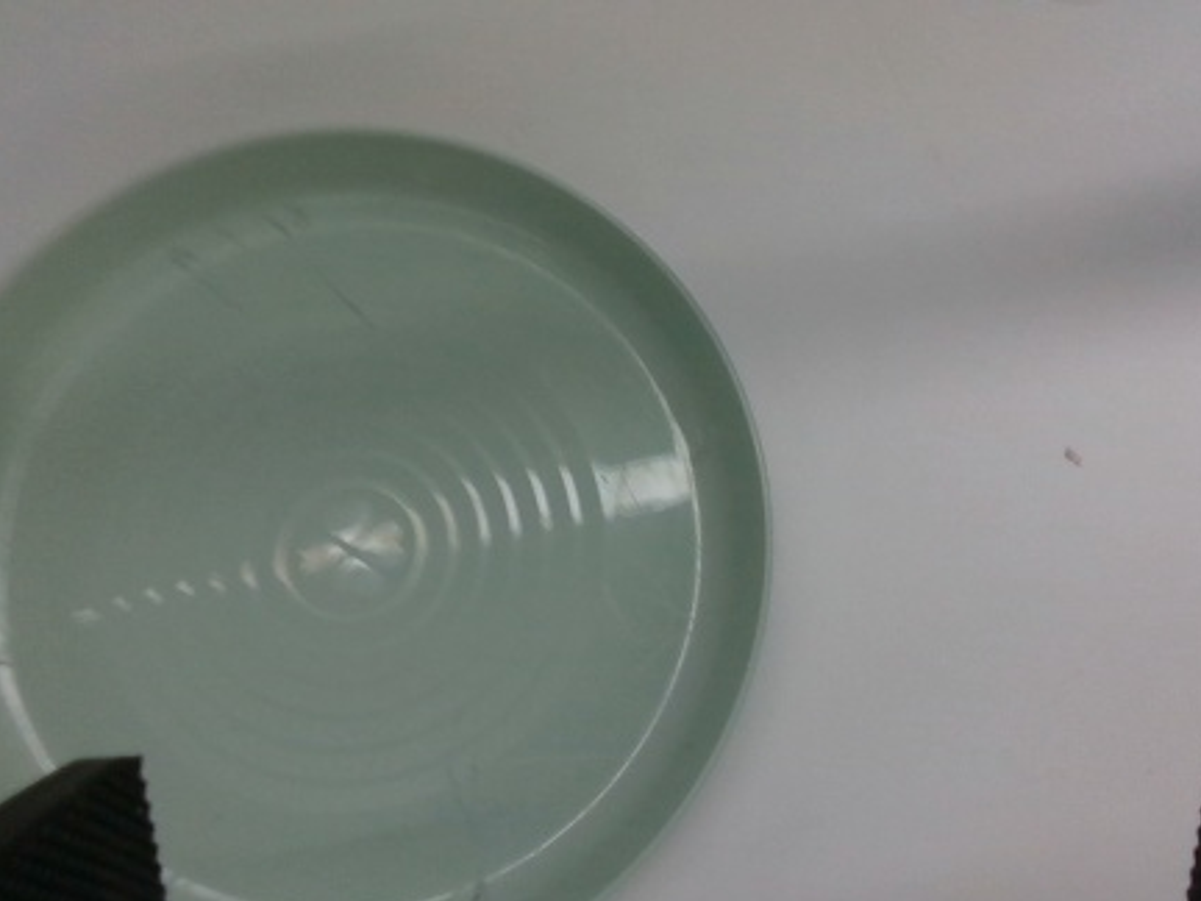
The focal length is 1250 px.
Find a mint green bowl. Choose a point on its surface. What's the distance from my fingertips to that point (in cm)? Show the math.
Where the fingertips would meet: pixel (697, 846), depth ≈ 11.9 cm
Mint green bowl: pixel (326, 552), depth ≈ 26.7 cm
Forward = object depth - fingertip depth = 26.7 - 11.9 = 14.8 cm
Right of the fingertips ≈ -7.0 cm
Down from the fingertips ≈ -2.3 cm
Straight-line distance = sqrt(forward^2 + right^2 + down^2) = sqrt(14.8^2 + (-7.0)^2 + (-2.3)^2) = 16.5 cm
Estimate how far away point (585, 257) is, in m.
0.268
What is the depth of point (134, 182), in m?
0.265
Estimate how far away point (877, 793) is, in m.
0.263
